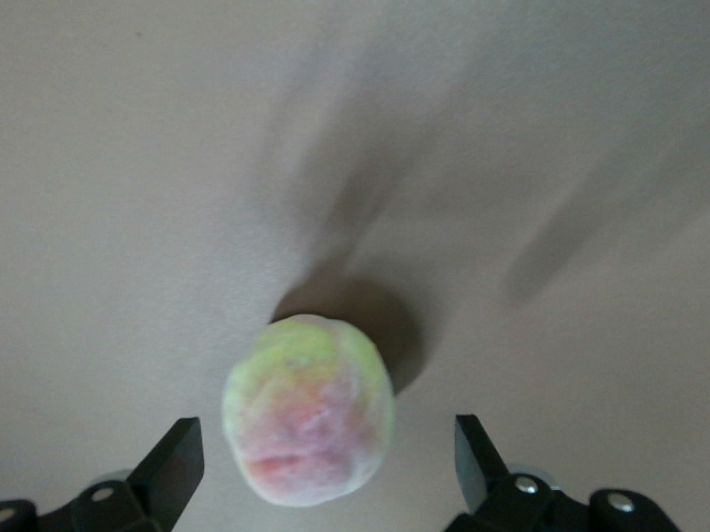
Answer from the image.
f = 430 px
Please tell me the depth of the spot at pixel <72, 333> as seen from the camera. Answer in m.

0.229

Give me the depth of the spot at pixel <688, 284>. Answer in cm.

17.6

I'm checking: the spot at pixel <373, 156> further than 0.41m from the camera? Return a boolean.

false

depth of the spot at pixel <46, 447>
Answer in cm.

26.8

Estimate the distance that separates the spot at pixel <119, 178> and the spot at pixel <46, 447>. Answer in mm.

194

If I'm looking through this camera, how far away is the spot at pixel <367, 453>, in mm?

157

